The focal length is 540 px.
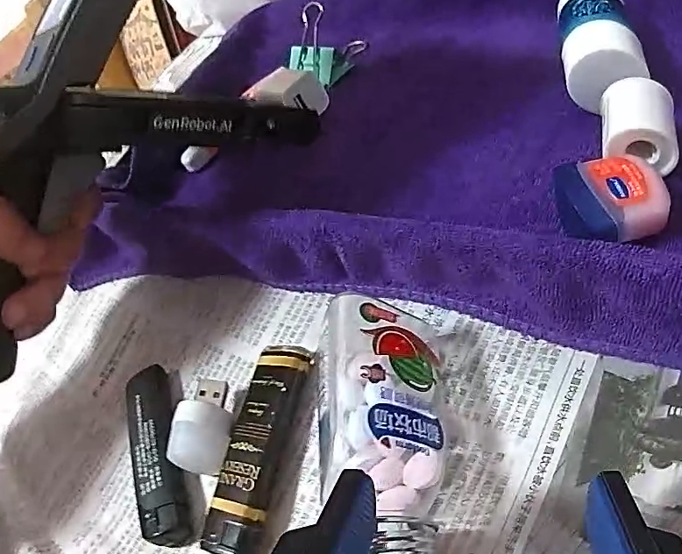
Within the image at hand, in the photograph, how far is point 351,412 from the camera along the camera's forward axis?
0.140 m

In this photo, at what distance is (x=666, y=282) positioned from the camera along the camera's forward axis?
0.398ft

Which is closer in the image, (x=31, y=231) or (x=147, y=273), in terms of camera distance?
(x=31, y=231)

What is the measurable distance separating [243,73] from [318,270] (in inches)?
8.64

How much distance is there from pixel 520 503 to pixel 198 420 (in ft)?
0.373

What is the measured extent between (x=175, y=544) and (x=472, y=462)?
4.59 inches

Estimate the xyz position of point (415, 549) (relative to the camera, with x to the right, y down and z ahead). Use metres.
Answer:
(0.017, 0.069, 0.123)

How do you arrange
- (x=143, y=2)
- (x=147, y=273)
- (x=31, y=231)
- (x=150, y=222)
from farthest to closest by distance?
(x=143, y=2) → (x=147, y=273) → (x=150, y=222) → (x=31, y=231)

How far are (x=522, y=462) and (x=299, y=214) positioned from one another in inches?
4.47

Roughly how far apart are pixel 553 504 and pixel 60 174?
208 mm

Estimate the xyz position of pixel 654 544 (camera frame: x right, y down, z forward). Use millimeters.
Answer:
(52, 46, 72)

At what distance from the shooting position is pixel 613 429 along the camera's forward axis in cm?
13.6

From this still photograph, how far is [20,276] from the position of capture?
8.47 inches

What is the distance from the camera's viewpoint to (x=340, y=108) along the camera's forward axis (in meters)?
0.292

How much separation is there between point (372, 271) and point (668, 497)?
122 mm

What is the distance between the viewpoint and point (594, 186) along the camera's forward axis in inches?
6.36

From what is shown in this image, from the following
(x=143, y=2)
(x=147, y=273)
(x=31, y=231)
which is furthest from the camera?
(x=143, y=2)

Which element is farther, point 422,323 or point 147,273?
point 147,273

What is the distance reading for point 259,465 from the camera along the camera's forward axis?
0.565 feet

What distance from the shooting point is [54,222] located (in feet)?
0.712

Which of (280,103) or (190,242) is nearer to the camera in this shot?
(190,242)

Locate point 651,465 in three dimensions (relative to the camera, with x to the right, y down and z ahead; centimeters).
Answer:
(8.5, 5.2, 12.5)

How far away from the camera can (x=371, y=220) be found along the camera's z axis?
17.5 centimetres
